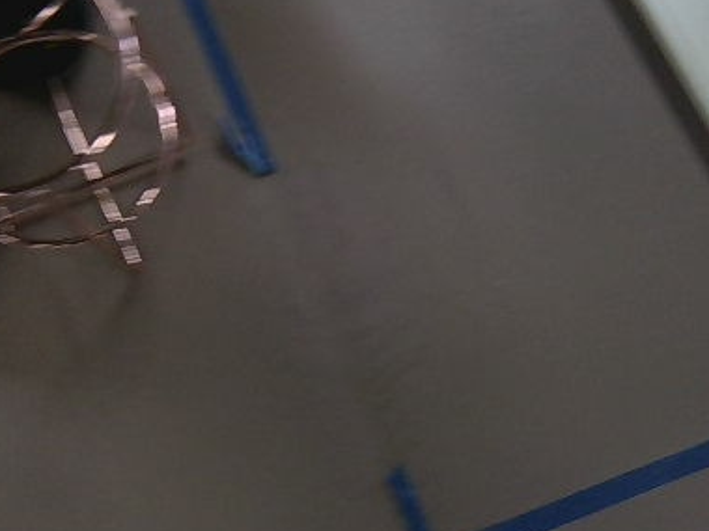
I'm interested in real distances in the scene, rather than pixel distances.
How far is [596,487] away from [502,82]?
180 mm

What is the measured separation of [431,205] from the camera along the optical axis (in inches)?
14.92

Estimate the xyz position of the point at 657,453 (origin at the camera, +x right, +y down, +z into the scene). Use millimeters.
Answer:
(124, 77, 356)

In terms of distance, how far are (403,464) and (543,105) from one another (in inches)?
6.71

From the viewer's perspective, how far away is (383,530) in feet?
1.136

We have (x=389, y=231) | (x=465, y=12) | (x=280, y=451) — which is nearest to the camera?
(x=280, y=451)

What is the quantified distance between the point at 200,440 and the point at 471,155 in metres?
0.169

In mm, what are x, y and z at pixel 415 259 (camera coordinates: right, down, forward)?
(26, -2, 373)

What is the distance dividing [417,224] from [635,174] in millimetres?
99

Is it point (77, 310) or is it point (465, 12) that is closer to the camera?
point (77, 310)

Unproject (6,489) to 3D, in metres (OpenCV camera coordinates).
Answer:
(-0.141, 0.091, 0.347)

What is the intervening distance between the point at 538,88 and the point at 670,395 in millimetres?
146

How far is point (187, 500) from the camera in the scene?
1.140 ft

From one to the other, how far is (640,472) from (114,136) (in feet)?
0.866

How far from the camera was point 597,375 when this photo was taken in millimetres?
363

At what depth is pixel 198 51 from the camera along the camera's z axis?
394 mm

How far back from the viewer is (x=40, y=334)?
36.2cm

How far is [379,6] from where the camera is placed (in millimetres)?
401

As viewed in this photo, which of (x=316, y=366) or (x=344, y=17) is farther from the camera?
(x=344, y=17)

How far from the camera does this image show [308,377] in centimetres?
36.0

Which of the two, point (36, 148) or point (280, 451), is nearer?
point (280, 451)

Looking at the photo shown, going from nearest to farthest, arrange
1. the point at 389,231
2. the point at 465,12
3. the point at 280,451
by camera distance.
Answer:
the point at 280,451 → the point at 389,231 → the point at 465,12

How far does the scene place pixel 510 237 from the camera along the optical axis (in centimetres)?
37.6
